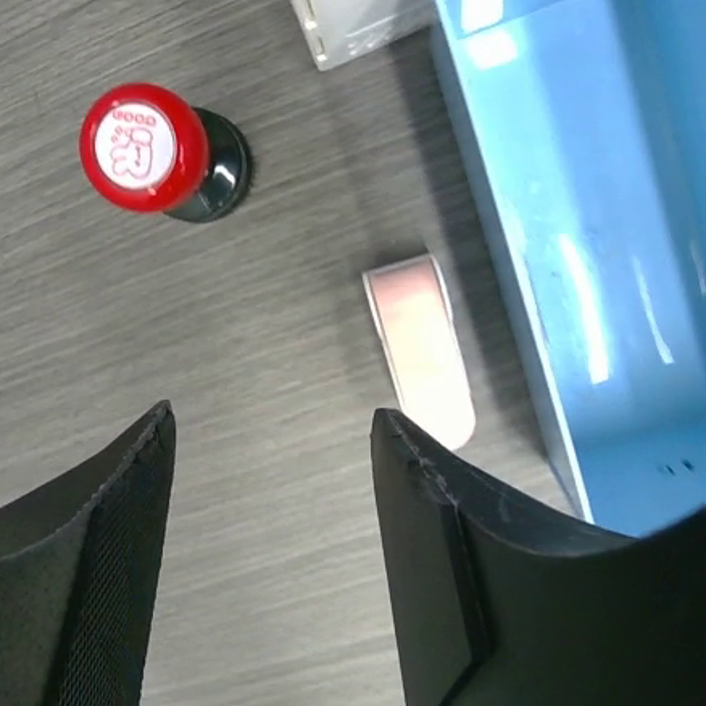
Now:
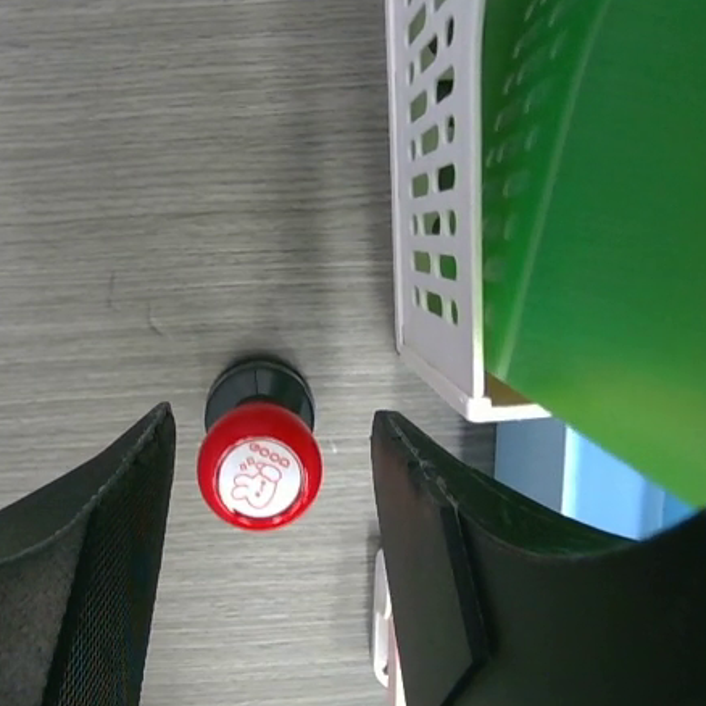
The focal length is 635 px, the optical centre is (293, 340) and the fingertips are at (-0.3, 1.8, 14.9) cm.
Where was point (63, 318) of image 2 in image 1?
[7, 147]
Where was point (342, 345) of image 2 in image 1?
[261, 81]
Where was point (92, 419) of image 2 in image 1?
[60, 235]
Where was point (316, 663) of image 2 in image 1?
[346, 424]
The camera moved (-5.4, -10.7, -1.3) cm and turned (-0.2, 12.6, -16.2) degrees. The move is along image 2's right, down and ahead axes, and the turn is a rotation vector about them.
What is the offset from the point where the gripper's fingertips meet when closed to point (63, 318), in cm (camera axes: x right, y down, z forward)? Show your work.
In image 1: (7, 147)
Lens distortion: small
Without the rotation = (7, 147) rotated by (0.2, -12.6, 16.2) degrees = (-102, 18)
Parallax in y = 18 − 318 = -300 px
Pixels from centre = 18 − 340 = -322 px
Depth = (focal length × move down − pixels from centre × move ahead) / parallax = (635 × (-10.7) − (-322) × (-1.3)) / (-300) = (-6794.5 − 418.6) / (-300) = -7213.1 / (-300) = 24.0 cm
Right of the camera = (x − centre x) × depth / focal length = (63 − 293) × 24.0 / 635 = -8.7 cm
Down from the camera = (y − centre y) × depth / focal length = (318 − 340) × 24.0 / 635 = -0.8 cm
Offset = (right, down, depth) − fingertips = (-8.7, -0.8, 24.0) − (-0.3, 1.8, 14.9) = (-8.4, -2.6, 9.1) cm
If I closed now, would that point be between the fingertips? no
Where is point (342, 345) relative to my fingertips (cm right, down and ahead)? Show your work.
In image 1: (261, 81)
Lens distortion: small
Without the rotation = (261, 81) rotated by (0.2, -12.6, 16.2) degrees = (196, 54)
Parallax in y = 54 − 345 = -291 px
Pixels from centre = 54 − 340 = -286 px
Depth = (focal length × move down − pixels from centre × move ahead) / parallax = (635 × (-10.7) − (-286) × (-1.3)) / (-291) = (-6794.5 − 371.8) / (-291) = -7166.3 / (-291) = 24.6 cm
Right of the camera = (x − centre x) × depth / focal length = (342 − 293) × 24.6 / 635 = 1.9 cm
Down from the camera = (y − centre y) × depth / focal length = (345 − 340) × 24.6 / 635 = 0.2 cm
Offset = (right, down, depth) − fingertips = (1.9, 0.2, 24.6) − (-0.3, 1.8, 14.9) = (2.2, -1.6, 9.7) cm
If I closed now, would that point be between the fingertips? no
